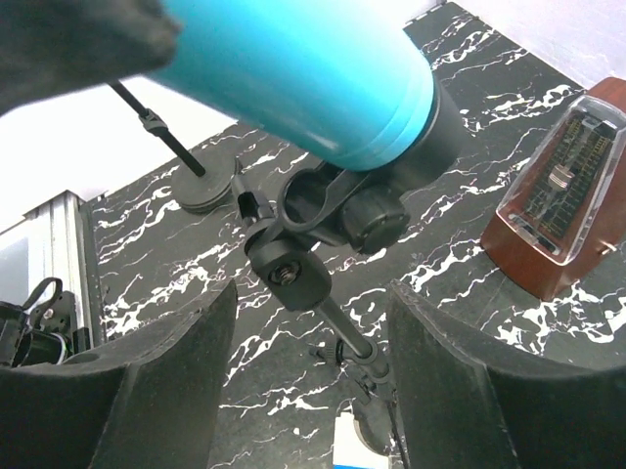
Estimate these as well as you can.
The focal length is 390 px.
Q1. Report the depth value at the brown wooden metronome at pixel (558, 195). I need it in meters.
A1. 0.300 m

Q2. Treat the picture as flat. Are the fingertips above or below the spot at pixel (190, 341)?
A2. above

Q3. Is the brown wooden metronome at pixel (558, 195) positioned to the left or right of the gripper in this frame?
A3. right

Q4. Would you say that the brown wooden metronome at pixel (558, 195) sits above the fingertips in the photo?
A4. yes

